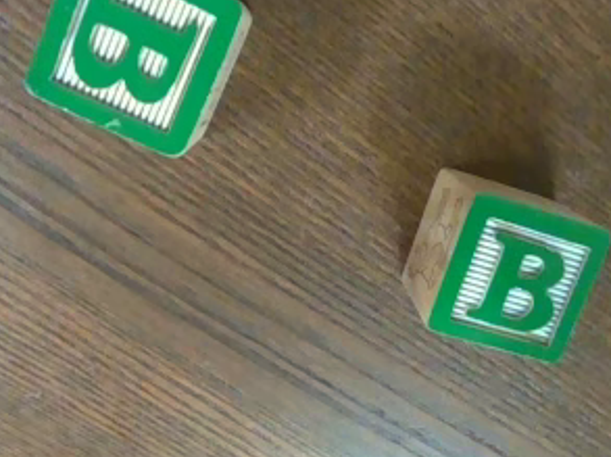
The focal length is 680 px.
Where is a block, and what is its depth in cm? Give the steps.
Pixel: (144, 28)
Endpoints: (52, 8), (223, 85)
Apparent size = sqrt((223 - 52)^2 + (85 - 8)^2) = 188 px
True size ≈ 3.1 cm
Distance = focal length * true size / apparent size = 680 * 3.1 / 188 = 11.2 cm
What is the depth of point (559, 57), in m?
0.153
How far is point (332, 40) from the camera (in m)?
0.149
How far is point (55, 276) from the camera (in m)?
0.159
